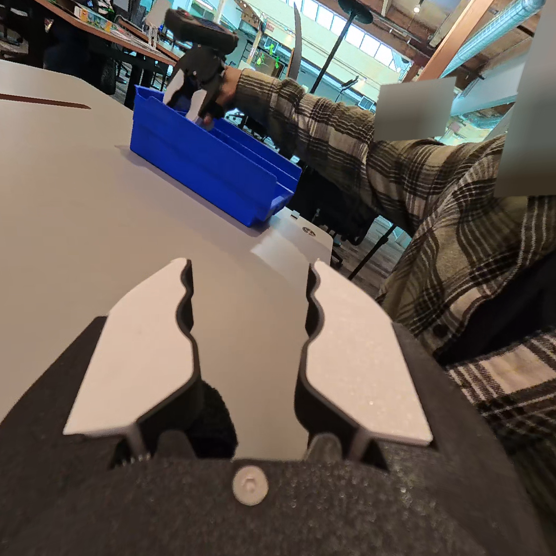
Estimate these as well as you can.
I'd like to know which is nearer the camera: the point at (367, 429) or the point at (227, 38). the point at (367, 429)
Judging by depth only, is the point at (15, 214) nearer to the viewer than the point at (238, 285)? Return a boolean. true
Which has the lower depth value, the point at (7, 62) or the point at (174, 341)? the point at (174, 341)
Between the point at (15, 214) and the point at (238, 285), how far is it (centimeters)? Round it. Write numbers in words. twenty-three centimetres
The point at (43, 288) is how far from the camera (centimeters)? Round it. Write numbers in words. twenty-one centimetres
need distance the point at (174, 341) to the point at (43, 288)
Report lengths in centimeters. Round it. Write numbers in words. twenty-one centimetres
